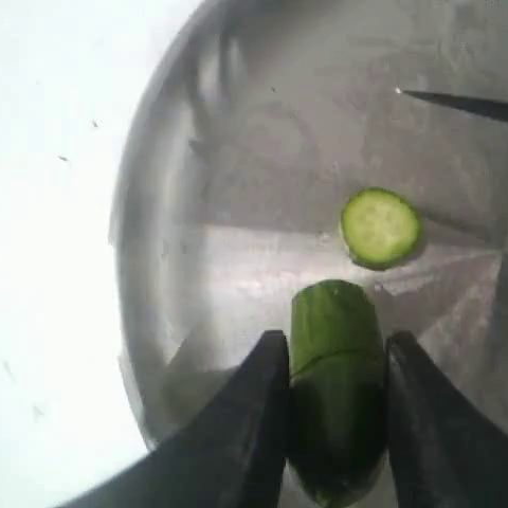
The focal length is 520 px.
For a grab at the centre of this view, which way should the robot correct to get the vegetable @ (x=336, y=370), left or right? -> right
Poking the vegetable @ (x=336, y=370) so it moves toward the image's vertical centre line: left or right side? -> right
